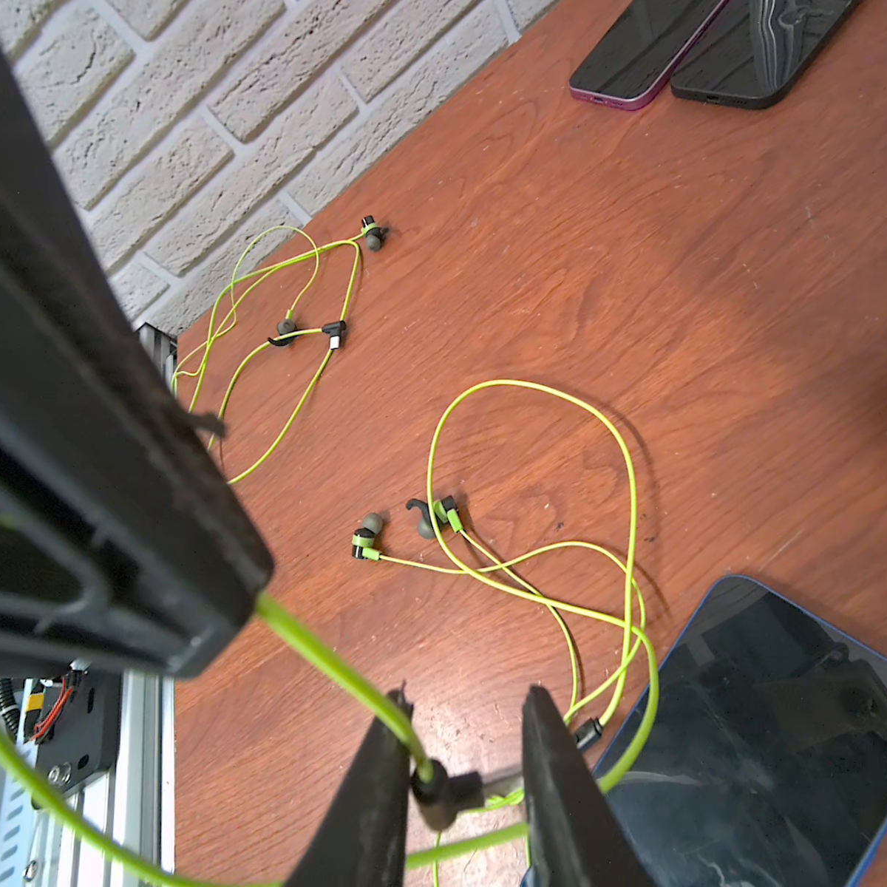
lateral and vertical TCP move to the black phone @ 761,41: Right: 16 centimetres, then up: 15 centimetres.
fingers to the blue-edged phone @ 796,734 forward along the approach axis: 4 centimetres.
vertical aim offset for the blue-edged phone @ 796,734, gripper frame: Down: 6 centimetres.
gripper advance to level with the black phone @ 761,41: 28 centimetres.
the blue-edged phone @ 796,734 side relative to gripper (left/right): Right.
